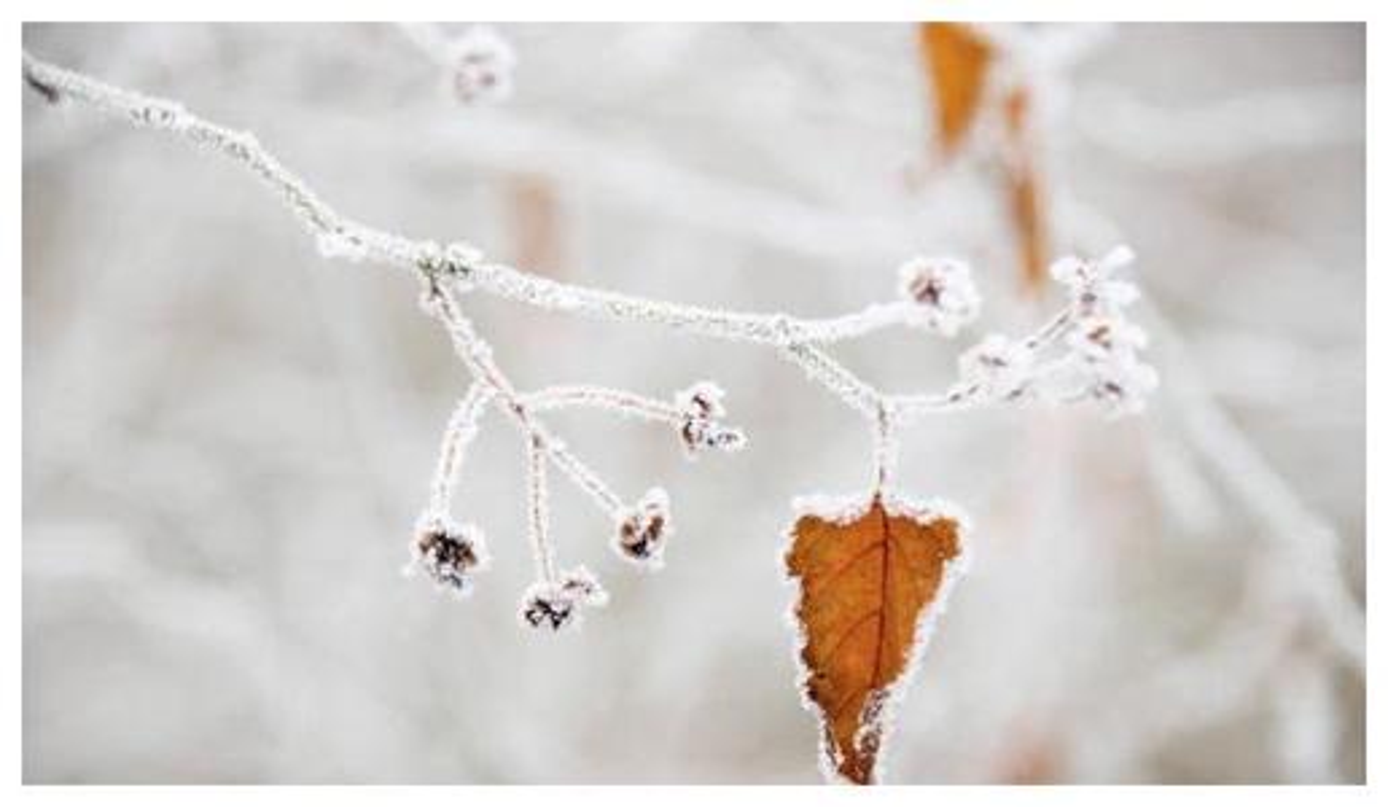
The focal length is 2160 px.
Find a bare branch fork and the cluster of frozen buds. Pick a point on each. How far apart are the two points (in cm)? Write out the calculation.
Bare branch fork: pixel (695, 410), depth ≈ 30.0 cm
Cluster of frozen buds: pixel (1082, 342), depth ≈ 30.1 cm
Offset in the image plane ≈ 5.5 cm
Depth offset = 30.1 - 30.0 = 0.1 cm
Total distance = √(offset in the image plane² + depth offset²) = √(5.5² + 0.1²) = 5.5 cm
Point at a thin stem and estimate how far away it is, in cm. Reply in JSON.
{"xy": [603, 402], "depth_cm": 29.4}
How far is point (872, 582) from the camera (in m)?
0.305
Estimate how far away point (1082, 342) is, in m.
0.301
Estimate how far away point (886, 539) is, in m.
0.307
